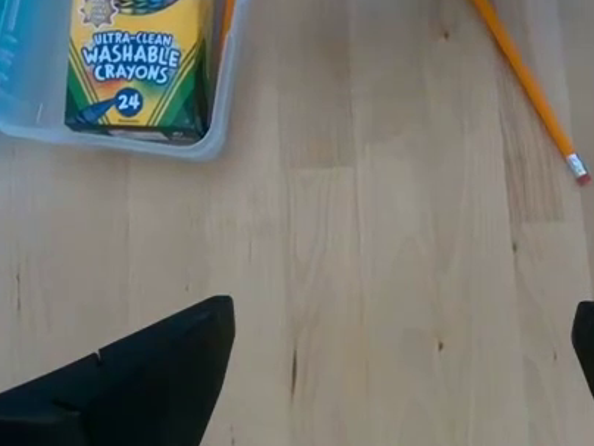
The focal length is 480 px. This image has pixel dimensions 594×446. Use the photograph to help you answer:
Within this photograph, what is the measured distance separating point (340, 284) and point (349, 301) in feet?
0.04

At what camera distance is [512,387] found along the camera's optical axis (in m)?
0.26

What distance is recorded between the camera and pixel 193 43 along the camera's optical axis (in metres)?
0.28

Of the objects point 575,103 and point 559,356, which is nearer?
point 559,356

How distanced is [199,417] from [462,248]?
0.22m

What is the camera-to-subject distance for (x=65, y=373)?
0.07 meters

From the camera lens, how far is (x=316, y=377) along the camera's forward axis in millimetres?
275

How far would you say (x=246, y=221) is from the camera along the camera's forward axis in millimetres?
297

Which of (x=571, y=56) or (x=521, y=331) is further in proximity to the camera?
(x=571, y=56)

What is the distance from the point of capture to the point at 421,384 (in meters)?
0.27

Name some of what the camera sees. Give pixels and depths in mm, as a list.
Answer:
- yellow-green crayon box [138, 49]: 279 mm

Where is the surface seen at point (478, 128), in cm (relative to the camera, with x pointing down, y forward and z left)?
(-5.9, 29.0, -11.4)

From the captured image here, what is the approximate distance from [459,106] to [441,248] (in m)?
0.09

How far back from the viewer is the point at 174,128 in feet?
0.91

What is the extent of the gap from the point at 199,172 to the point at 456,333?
184 mm

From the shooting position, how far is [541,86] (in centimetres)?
29.0

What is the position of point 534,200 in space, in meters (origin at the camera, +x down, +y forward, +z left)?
(-0.014, 0.278, -0.146)

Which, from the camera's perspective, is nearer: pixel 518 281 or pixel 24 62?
pixel 518 281
